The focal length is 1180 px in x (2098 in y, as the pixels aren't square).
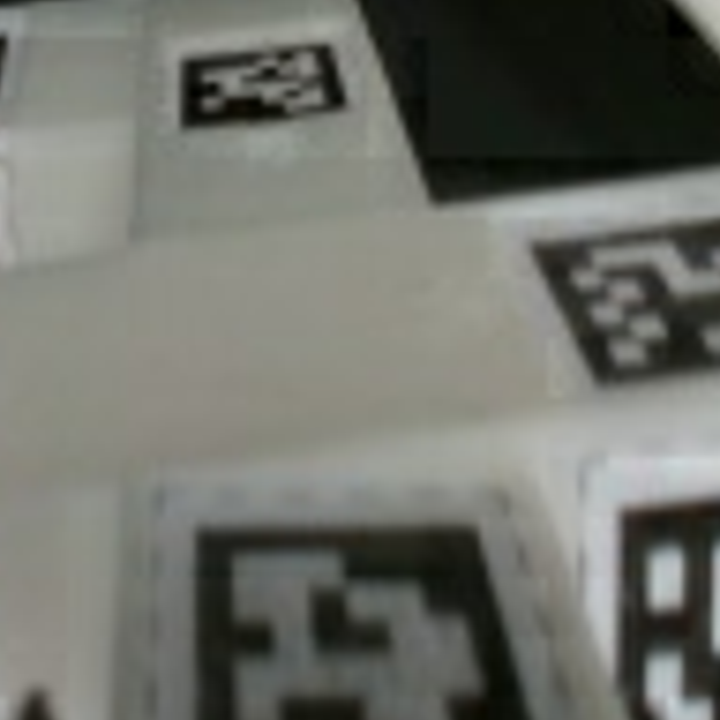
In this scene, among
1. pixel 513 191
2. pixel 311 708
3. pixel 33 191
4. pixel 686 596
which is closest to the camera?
pixel 311 708

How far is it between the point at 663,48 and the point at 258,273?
0.102 metres

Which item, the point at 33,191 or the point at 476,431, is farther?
the point at 33,191

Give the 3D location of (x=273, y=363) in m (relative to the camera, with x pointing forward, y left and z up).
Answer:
(0.095, 0.007, 0.000)

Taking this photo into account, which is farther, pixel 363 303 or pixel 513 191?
pixel 513 191

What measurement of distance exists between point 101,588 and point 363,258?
30 mm

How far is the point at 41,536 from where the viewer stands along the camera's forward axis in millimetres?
85

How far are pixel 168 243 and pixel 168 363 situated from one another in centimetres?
1.5

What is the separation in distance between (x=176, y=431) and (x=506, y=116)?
106mm

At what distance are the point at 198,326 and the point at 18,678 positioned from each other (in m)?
0.023

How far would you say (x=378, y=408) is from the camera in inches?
3.53

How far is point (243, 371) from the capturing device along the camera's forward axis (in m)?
0.094

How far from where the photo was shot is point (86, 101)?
0.495 ft

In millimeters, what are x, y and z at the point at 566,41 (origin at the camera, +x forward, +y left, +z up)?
(185, -32, 28)

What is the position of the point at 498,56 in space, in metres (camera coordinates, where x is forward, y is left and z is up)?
(0.184, -0.021, 0.026)

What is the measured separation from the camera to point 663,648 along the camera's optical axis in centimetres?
9.1

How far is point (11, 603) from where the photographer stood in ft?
0.281

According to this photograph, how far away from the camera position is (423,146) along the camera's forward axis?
0.609 feet

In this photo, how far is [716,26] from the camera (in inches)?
6.01

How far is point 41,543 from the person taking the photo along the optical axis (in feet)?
0.279

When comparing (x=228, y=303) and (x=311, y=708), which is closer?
(x=311, y=708)

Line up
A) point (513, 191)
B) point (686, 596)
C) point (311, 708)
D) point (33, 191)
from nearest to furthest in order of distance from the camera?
1. point (311, 708)
2. point (686, 596)
3. point (33, 191)
4. point (513, 191)
